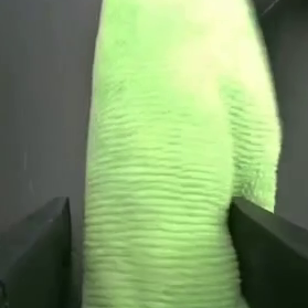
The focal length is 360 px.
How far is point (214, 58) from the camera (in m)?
0.110
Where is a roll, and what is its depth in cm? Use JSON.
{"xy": [170, 148], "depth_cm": 10.1}
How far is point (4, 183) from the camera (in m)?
0.134
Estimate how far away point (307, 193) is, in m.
0.143
